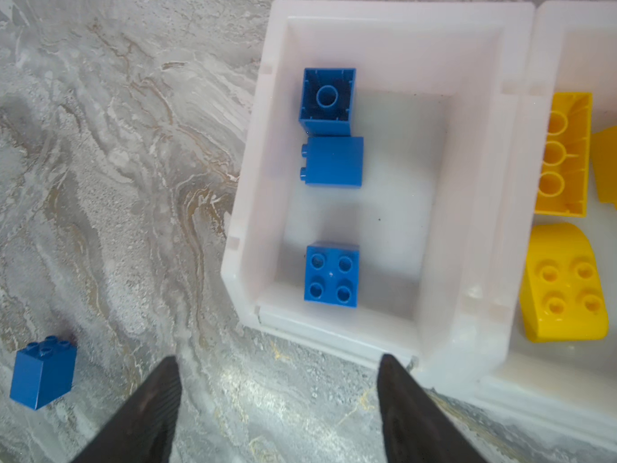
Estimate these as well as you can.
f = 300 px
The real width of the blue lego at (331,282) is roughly 3.1cm.
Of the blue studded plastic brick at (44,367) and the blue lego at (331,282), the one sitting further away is the blue studded plastic brick.
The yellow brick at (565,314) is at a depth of 16.4cm.
